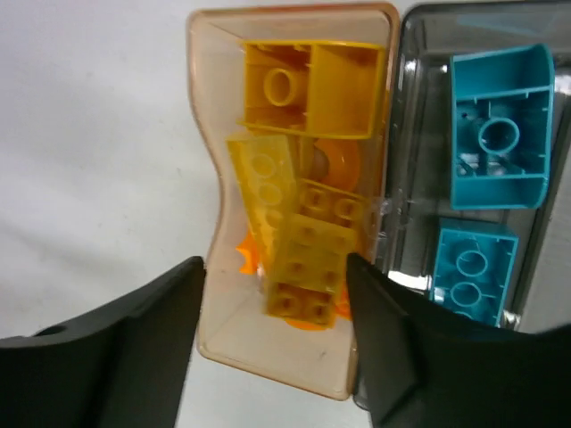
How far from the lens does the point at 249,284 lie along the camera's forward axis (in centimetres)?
23.9

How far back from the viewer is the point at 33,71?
256 millimetres

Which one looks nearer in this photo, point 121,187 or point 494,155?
point 494,155

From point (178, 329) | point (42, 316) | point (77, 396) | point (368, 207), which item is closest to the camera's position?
point (77, 396)

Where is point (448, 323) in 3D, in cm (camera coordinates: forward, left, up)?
(7.6, -3.5, -2.3)

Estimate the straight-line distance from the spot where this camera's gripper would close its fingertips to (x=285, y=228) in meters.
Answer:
0.03

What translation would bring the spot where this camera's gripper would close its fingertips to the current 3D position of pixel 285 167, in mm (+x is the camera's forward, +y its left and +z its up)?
(19, -5, 43)

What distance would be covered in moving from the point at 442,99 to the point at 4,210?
36.3cm

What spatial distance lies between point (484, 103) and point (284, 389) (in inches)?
8.70

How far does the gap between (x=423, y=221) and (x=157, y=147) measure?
0.17 m

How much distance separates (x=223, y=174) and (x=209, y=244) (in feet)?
0.17

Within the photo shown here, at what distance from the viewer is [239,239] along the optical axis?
231 millimetres

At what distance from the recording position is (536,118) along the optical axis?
0.12 m

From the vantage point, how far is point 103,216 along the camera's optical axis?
0.27 metres

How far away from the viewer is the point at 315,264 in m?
0.17

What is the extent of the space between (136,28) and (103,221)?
142mm

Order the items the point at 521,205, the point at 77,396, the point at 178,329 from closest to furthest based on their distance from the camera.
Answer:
the point at 77,396 < the point at 178,329 < the point at 521,205

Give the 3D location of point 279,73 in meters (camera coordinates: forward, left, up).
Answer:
(0.131, 0.003, 0.053)

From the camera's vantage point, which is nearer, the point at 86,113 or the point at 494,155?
the point at 494,155

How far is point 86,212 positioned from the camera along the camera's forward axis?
277 mm

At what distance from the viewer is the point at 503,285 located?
0.16 metres

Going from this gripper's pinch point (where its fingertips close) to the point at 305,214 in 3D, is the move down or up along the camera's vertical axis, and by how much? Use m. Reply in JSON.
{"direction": "up", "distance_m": 0.020}

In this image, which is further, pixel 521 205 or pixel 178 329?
pixel 521 205

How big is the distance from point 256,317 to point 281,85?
0.16 metres

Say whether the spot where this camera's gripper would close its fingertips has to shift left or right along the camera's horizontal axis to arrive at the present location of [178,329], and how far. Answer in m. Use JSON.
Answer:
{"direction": "left", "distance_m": 0.030}

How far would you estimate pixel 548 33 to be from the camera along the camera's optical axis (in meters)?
0.15

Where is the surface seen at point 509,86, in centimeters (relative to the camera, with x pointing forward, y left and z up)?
(12.7, -8.1, 4.8)
